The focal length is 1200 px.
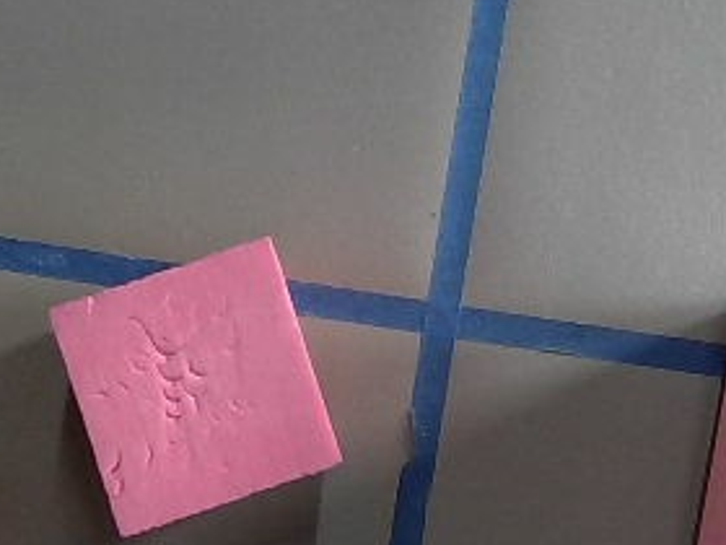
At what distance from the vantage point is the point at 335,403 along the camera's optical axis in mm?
361

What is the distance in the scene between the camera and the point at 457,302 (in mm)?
368

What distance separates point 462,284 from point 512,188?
0.033m

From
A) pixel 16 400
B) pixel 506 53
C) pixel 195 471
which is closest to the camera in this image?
pixel 195 471

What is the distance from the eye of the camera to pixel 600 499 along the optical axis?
36.6cm

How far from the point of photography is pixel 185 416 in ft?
0.984

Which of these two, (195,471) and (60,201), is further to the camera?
(60,201)

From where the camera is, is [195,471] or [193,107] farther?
[193,107]

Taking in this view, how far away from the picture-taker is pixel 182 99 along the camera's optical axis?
36.5cm

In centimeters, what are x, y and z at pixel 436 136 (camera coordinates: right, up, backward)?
(2.2, 4.1, -37.2)

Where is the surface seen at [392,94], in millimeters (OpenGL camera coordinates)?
(9, 53, -372)

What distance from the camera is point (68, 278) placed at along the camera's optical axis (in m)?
0.357

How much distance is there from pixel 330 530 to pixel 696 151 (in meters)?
0.159

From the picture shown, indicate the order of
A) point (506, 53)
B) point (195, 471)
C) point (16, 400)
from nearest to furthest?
1. point (195, 471)
2. point (16, 400)
3. point (506, 53)

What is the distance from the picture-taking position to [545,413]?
0.367m

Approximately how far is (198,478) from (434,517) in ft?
0.300

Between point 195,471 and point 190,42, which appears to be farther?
point 190,42

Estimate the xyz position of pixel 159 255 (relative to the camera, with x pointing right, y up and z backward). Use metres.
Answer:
(-0.061, 0.005, -0.360)

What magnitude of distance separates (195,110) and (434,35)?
75mm

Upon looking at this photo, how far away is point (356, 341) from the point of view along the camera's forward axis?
364 millimetres

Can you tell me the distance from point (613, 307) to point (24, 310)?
17.8cm

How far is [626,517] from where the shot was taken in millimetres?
367
